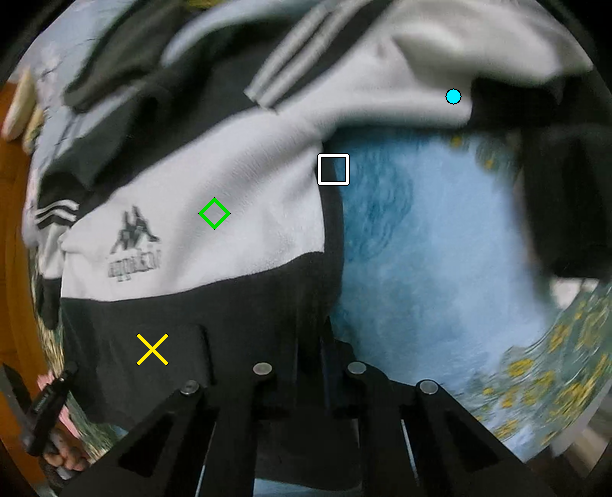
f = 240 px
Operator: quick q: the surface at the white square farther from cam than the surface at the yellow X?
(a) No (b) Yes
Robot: a
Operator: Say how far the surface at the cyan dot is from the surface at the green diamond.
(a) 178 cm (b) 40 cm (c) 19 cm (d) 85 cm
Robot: c
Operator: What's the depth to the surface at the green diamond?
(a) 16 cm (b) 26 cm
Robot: a
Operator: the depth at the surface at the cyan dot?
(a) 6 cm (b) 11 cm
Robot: b
